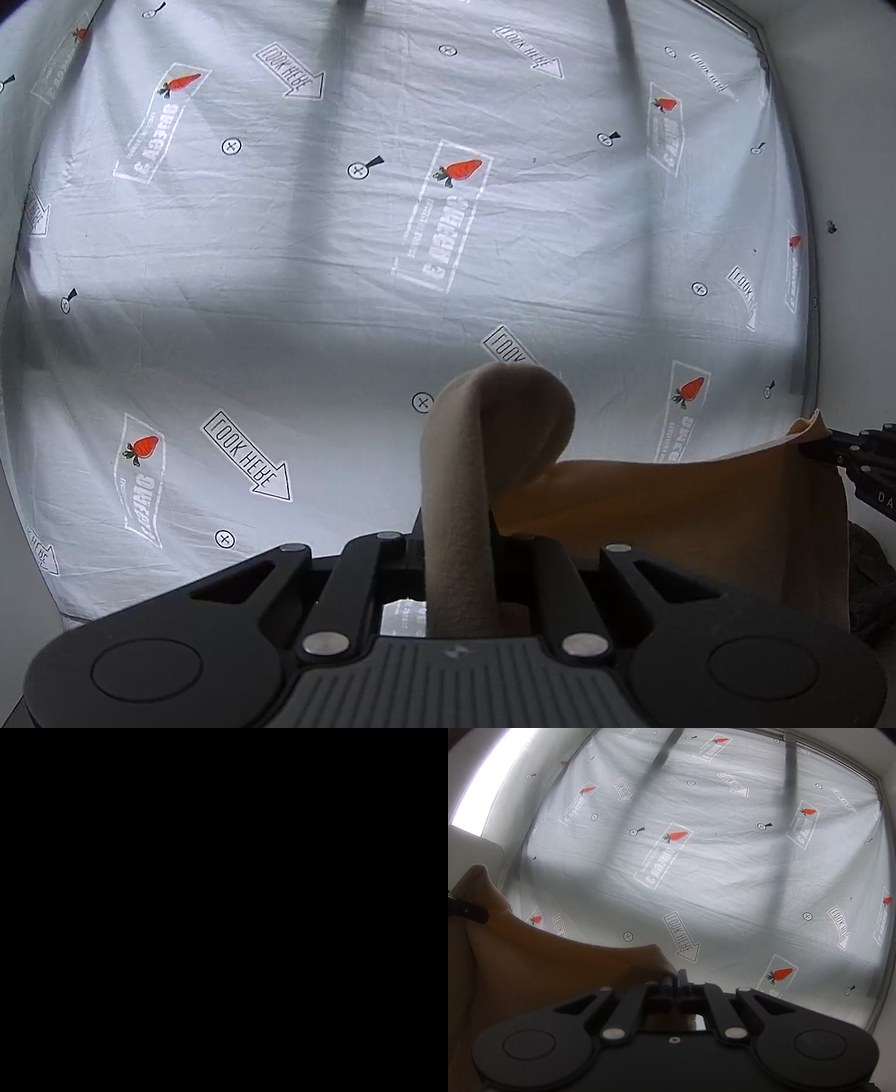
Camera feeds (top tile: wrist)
> In this picture, how far from the camera is the pale grey printed sheet at (398, 249)? Tell me briefly.
The pale grey printed sheet at (398, 249) is at a depth of 58.5cm.
> In this picture, how far from the camera is the point at (703, 182)? Tell me briefly.
The point at (703, 182) is at a depth of 69.6cm.
> In this picture, how far from the camera is the tan garment at (662, 515)? Tell me briefly.
The tan garment at (662, 515) is at a depth of 16.6cm.
> In this picture, how far from the camera is the point at (606, 325)? Tell me briefly.
The point at (606, 325) is at a depth of 64.8cm.
